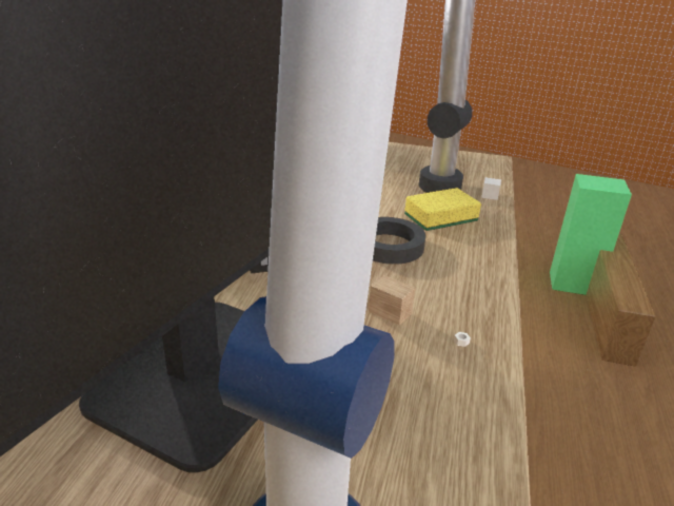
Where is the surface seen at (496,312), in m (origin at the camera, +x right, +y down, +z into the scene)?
(0.210, 0.078, 0.747)

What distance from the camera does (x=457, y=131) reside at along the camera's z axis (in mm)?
998

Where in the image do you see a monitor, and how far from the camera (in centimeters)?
(132,212), 44.9 centimeters

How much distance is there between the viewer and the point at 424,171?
1080mm

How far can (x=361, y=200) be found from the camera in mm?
283

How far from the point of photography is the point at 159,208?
476 millimetres

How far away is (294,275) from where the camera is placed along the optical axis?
11.64 inches

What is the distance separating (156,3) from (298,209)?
0.778 feet

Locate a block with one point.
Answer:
[391,299]

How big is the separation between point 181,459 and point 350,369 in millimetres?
280

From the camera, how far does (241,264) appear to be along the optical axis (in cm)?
61.2

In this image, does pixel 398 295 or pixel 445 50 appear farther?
pixel 445 50

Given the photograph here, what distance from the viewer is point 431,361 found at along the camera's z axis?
0.657 metres

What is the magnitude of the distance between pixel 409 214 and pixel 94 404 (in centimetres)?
59.5

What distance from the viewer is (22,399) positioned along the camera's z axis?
40.4cm

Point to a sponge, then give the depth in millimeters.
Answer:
[442, 209], 938 millimeters

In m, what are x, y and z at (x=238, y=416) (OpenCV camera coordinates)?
(-0.097, 0.161, 0.557)

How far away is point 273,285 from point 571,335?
6.995 ft

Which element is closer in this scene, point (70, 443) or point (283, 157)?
point (283, 157)

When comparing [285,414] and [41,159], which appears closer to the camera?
[285,414]
